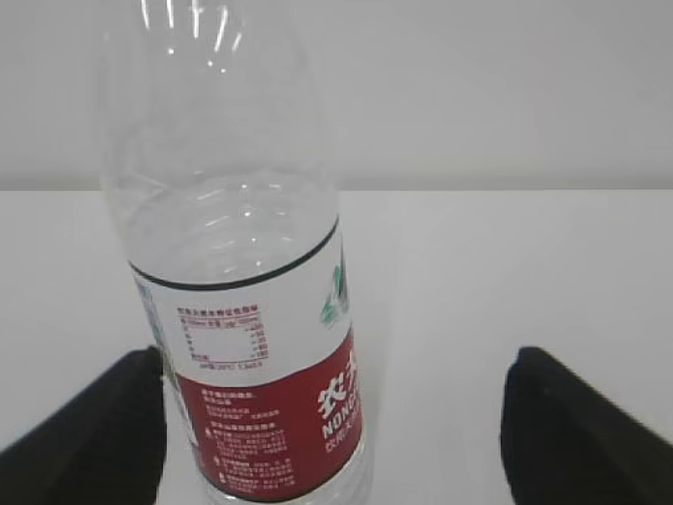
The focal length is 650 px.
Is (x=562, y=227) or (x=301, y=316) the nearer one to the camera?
(x=301, y=316)

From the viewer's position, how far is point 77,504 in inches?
3.17

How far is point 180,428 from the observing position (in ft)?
0.95

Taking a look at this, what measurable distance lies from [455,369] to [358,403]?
3.57 inches

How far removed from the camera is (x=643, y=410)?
0.909ft

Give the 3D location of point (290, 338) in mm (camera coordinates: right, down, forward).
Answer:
(-13, 24, 181)

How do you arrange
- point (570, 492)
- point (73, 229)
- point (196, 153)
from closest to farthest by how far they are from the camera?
point (570, 492) < point (196, 153) < point (73, 229)

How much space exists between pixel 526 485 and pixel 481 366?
0.20m

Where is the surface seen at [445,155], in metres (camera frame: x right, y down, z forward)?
(0.073, -0.065, 0.435)

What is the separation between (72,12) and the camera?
41.0 centimetres

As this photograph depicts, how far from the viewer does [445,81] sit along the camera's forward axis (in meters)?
0.40

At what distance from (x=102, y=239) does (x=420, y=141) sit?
219 mm

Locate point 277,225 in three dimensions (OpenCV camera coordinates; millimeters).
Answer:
(-15, -7, 169)

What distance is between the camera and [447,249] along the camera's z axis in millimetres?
384

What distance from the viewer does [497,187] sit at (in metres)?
0.45

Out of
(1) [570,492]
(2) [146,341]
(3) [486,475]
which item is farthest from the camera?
(2) [146,341]

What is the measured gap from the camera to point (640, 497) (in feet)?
0.24

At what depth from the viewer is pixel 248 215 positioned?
16.7 centimetres

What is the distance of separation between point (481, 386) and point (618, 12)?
0.742 ft

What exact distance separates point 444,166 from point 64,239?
0.26m

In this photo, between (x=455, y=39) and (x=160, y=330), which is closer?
(x=160, y=330)

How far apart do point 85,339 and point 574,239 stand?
27.9cm
